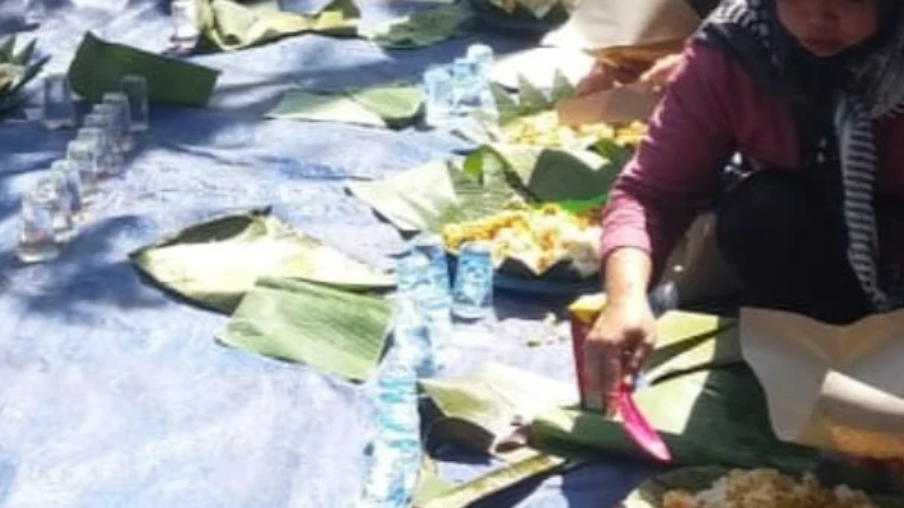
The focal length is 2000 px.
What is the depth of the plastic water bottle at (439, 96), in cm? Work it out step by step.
Endpoints: (439, 65), (439, 128)
Actual size ≈ 14.5 cm
Apparent size = 128 - 65 = 63 px
Depth = focal length · actual size / apparent size = 2000 · 14.5 / 63 = 460.3 cm
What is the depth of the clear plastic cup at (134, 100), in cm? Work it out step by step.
Endpoints: (133, 74), (139, 133)
Actual size ≈ 13.4 cm
Apparent size = √((139 - 133)² + (133 - 74)²) = 59 px
Depth = focal length · actual size / apparent size = 2000 · 13.4 / 59 = 454.2 cm
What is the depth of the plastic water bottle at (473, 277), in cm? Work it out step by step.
Endpoints: (473, 243), (472, 321)
Actual size ≈ 13.6 cm
Apparent size = √((473 - 472)² + (321 - 243)²) = 78 px
Depth = focal length · actual size / apparent size = 2000 · 13.6 / 78 = 348.7 cm
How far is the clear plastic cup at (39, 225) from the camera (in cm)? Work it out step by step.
Endpoints: (42, 179), (38, 262)
Actual size ≈ 15.8 cm
Apparent size = √((42 - 38)² + (262 - 179)²) = 83 px
Depth = focal length · actual size / apparent size = 2000 · 15.8 / 83 = 380.7 cm
